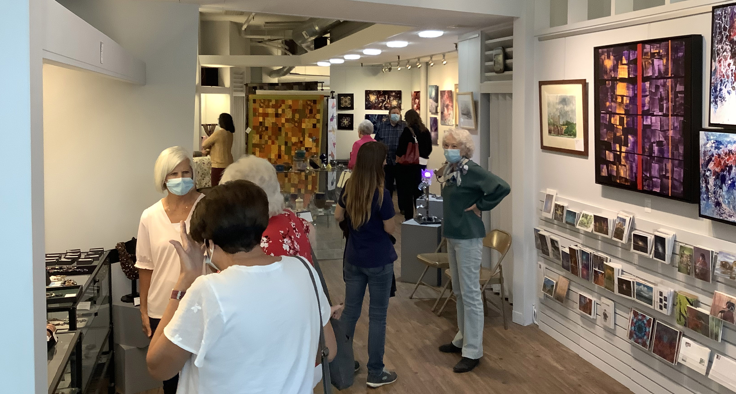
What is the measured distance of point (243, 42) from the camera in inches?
545

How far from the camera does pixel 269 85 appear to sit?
11716mm

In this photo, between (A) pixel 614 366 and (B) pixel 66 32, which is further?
(A) pixel 614 366

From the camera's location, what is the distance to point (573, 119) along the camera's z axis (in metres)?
4.81

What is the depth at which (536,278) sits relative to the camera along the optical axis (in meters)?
5.53

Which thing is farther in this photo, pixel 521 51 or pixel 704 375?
pixel 521 51

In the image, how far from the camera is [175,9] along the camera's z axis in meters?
4.71

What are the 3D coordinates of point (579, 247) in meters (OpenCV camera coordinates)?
(1.56, 0.37, 4.79)

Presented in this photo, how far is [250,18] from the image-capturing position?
11.8m

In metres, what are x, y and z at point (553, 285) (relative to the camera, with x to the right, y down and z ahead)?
(1.48, 0.71, 5.19)

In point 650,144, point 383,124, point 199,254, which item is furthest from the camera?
point 383,124

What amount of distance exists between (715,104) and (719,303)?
1.05 metres

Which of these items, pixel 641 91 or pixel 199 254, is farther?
pixel 641 91

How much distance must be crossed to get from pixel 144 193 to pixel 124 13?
129 cm

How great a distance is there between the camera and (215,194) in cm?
185

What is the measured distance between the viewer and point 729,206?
3296mm

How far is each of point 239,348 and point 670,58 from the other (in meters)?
3.11

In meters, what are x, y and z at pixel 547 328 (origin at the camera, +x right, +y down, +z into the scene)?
(1.50, 1.10, 5.42)

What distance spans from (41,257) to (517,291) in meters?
4.44

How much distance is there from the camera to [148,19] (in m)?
4.65

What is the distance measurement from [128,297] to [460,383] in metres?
2.30

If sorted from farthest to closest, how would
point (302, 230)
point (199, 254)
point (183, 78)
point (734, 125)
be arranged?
point (183, 78) > point (734, 125) > point (302, 230) > point (199, 254)

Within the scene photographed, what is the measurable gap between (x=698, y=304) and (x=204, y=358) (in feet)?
9.83
